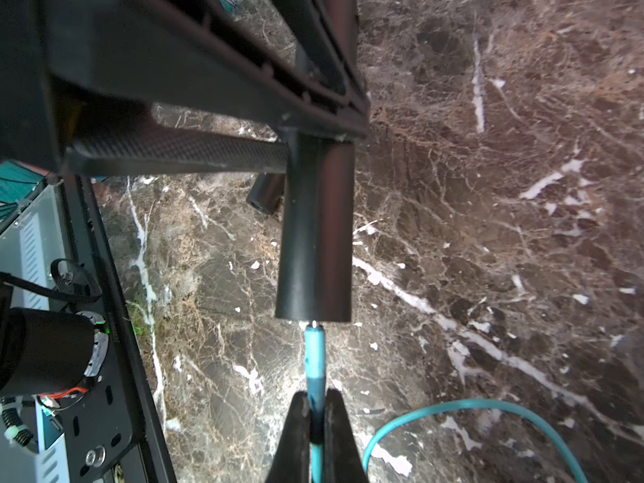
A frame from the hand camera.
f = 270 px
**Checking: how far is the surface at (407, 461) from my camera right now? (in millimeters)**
It's roughly 150 mm from the lens.

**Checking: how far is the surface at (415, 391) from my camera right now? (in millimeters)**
It's roughly 160 mm from the lens.

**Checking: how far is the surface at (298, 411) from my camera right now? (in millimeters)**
It's roughly 80 mm from the lens.

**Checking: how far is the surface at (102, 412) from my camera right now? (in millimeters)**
It's roughly 215 mm from the lens.

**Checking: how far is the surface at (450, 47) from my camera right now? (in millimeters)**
It's roughly 235 mm from the lens.

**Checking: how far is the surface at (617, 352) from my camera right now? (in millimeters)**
It's roughly 140 mm from the lens.

